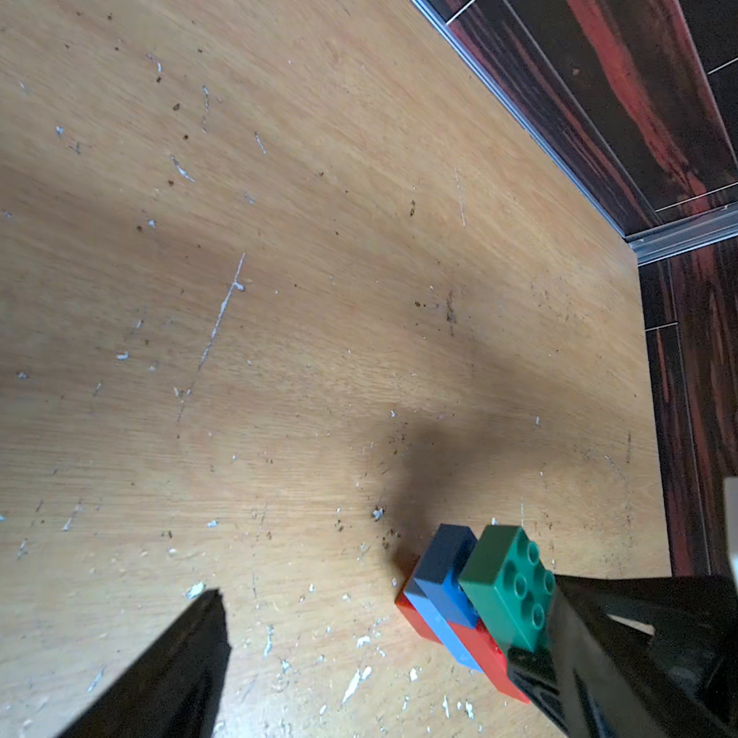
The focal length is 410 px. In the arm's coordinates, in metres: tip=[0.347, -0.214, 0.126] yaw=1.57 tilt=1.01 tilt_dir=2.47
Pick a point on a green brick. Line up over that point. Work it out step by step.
Green brick: at (505, 580)
Going straight down, the gripper lands at: (382, 608)
Offset right in the picture ≈ 0.098 m
Offset up in the picture ≈ -0.012 m, after correcting for the viewing angle (in raw pixels, the point is above the landing spot)
Picture right, in the arm's axes = (cos(yaw), sin(yaw)) = (cos(1.57), sin(1.57)) = (0.001, 1.000)
Picture up, in the arm's axes = (-sin(yaw), cos(yaw)) = (-1.000, 0.001)
Move = offset right * picture right + offset up * picture up = 0.098 * (0.001, 1.000) + (-0.012) * (-1.000, 0.001) = (0.012, 0.098) m
Target = tip + move = (0.347, -0.214) + (0.012, 0.098) = (0.359, -0.116) m
Length of the move = sqrt(0.012^2 + 0.098^2) = 0.099 m
Lined up already (within 0.02 m)? 0.099 >= 0.02, so no
